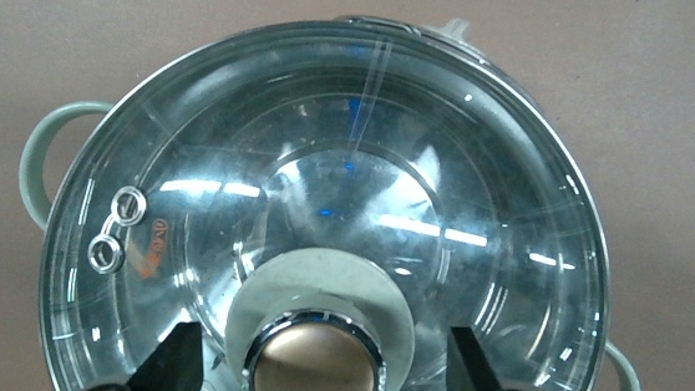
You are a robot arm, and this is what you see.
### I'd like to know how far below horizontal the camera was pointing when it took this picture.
81 deg

